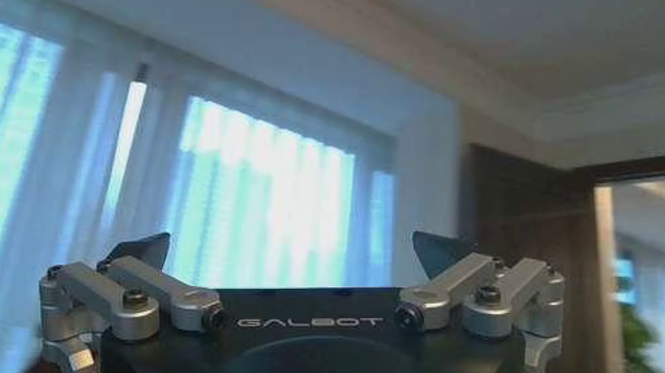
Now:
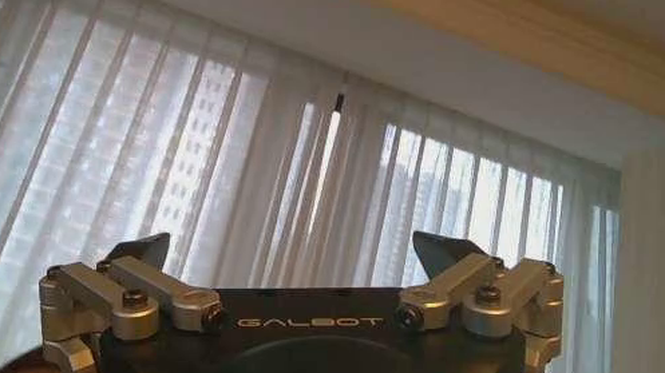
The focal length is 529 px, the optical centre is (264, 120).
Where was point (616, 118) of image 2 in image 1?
[391, 87]
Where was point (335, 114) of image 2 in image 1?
[138, 84]
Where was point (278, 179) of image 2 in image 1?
[76, 152]
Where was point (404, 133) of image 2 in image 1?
[208, 104]
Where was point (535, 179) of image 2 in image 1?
[328, 148]
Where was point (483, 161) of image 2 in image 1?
[283, 131]
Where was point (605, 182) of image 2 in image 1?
[382, 148]
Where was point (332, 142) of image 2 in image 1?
[136, 114]
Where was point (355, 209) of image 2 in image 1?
[159, 181]
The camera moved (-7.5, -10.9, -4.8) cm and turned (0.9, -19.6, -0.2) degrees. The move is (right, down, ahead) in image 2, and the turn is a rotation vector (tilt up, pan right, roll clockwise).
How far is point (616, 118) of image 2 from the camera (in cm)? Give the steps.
In image 1: (391, 87)
Lens distortion: small
Without the rotation = (391, 87) rotated by (-0.9, 19.6, 0.2) degrees = (609, 92)
Disparity in y = 92 - 118 = -26 px
Pixels from centre = 92 - 120 = -28 px
Depth = (focal length × move down - pixels from centre × move ahead) / disparity = (529 × (-10.9) - (-28) × (-4.8)) / (-26) = (-5766.1 - 134.4) / (-26) = -5900.5 / (-26) = 226.9 cm
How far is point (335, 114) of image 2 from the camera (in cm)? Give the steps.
In image 1: (138, 84)
Lens distortion: small
Without the rotation = (138, 84) rotated by (-0.9, 19.6, 0.2) degrees = (322, 93)
Disparity in y = 93 - 114 = -21 px
Pixels from centre = 93 - 120 = -27 px
Depth = (focal length × move down - pixels from centre × move ahead) / disparity = (529 × (-10.9) - (-27) × (-4.8)) / (-21) = (-5766.1 - 129.6) / (-21) = -5895.7 / (-21) = 280.7 cm
